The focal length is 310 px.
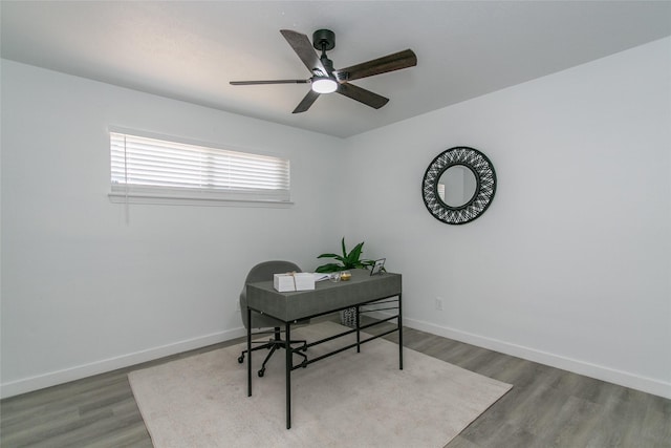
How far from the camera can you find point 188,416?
2.05m

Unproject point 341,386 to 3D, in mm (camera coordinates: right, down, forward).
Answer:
(45, 1257, 2410)

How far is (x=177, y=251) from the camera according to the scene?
3129 mm

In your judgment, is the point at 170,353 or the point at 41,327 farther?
the point at 170,353

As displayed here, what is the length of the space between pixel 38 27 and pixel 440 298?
4.01 metres

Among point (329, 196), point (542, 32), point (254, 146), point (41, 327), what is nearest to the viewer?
point (542, 32)

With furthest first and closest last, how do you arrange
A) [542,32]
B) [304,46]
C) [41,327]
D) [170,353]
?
[170,353] → [41,327] → [542,32] → [304,46]

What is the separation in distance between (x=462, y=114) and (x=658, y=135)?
153cm

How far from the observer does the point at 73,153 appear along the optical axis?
261 centimetres

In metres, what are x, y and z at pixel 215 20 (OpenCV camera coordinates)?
(-0.74, -1.25, 1.92)

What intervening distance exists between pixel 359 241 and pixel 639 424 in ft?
10.2

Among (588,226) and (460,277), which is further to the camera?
(460,277)

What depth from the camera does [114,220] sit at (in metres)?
2.79

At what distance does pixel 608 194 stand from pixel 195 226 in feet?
12.1

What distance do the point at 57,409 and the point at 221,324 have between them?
4.70 feet

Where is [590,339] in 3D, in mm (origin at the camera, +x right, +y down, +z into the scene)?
(2053, 927, 2506)

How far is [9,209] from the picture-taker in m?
2.36

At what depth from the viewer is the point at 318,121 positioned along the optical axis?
12.5ft

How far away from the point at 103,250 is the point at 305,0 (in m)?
2.58

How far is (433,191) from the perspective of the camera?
11.5ft

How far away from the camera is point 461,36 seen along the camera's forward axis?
2.11 m

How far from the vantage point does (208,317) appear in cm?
331

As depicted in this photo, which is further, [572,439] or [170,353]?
[170,353]
